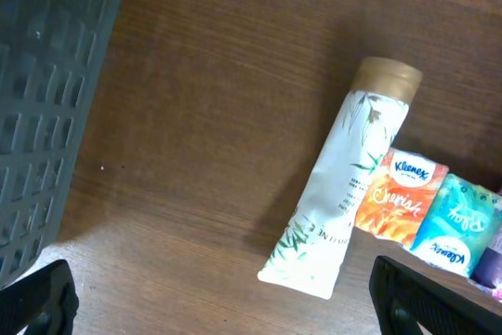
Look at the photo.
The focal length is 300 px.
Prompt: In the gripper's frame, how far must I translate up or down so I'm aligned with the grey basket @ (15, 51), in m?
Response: 0.057 m up

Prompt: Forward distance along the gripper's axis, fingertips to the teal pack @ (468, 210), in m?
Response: 0.134 m

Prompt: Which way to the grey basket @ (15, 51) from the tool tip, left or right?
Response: left

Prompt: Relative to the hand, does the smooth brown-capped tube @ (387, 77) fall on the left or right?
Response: right

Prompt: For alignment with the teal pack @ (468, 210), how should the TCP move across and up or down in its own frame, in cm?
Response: 20.0 cm right / 6.7 cm down

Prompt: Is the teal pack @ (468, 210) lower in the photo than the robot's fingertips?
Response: no

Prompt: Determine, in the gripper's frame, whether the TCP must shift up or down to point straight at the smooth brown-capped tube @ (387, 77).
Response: up

